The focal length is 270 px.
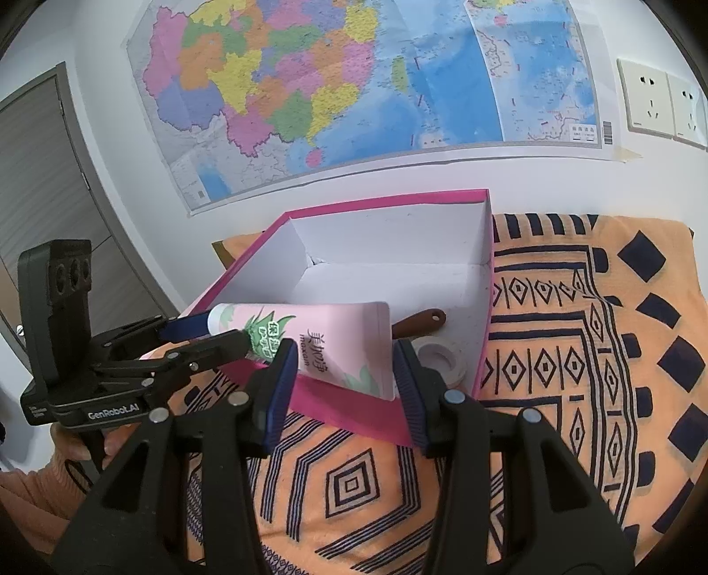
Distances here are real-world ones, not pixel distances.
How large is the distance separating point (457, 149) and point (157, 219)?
3.397ft

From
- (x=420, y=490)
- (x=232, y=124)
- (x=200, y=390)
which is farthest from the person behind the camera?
(x=232, y=124)

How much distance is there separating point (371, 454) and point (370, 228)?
0.27 m

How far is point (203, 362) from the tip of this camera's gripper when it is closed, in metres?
0.08

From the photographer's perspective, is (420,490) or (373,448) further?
(373,448)

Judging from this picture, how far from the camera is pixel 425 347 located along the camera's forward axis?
0.781ft

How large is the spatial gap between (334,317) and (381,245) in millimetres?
255

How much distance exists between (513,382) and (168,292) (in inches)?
60.79

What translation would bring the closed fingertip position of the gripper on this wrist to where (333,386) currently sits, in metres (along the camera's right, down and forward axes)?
(-0.007, 0.024, 0.014)

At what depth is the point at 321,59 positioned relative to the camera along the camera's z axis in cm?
27.5

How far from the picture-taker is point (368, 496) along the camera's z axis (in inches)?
6.35

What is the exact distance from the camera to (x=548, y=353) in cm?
19.5

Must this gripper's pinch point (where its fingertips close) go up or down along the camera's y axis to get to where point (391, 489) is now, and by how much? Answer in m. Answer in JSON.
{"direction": "down", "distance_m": 0.127}

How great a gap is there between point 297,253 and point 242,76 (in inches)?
12.62

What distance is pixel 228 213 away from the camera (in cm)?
59.2

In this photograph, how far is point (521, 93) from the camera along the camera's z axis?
19.6 cm

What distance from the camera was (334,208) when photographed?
0.36m

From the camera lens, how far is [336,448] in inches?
8.15

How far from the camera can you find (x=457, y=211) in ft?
0.93

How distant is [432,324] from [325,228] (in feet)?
0.68

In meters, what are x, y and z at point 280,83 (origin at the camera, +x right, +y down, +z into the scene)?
(-0.093, -0.290, 0.323)

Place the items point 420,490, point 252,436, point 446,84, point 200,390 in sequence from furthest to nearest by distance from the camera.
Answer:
point 200,390 → point 446,84 → point 420,490 → point 252,436

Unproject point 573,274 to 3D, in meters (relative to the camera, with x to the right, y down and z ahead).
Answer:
(0.273, -0.004, 0.238)

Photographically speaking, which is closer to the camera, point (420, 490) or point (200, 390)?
point (420, 490)

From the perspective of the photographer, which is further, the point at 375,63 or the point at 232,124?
the point at 232,124

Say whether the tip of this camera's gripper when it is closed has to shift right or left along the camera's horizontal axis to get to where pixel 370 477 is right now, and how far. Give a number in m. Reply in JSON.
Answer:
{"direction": "right", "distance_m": 0.020}

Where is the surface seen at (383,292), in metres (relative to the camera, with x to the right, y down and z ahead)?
(0.051, 0.018, 0.344)
